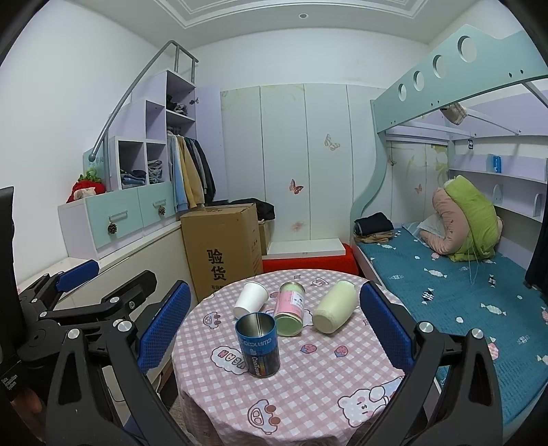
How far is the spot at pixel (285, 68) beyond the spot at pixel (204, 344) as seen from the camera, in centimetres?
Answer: It's 120 cm farther away.
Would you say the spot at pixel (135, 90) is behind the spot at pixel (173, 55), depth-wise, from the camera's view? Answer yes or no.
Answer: No
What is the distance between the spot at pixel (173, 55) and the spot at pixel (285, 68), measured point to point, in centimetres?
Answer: 132 cm
